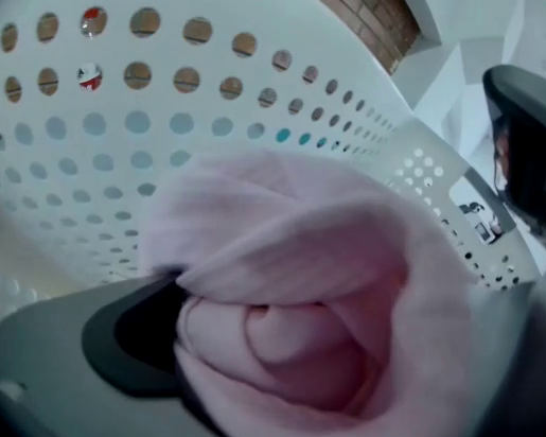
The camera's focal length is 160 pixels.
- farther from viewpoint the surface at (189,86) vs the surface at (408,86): The surface at (408,86)
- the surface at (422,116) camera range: 46cm
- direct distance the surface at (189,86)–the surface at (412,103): 83cm
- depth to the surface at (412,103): 41cm
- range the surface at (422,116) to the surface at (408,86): 16cm
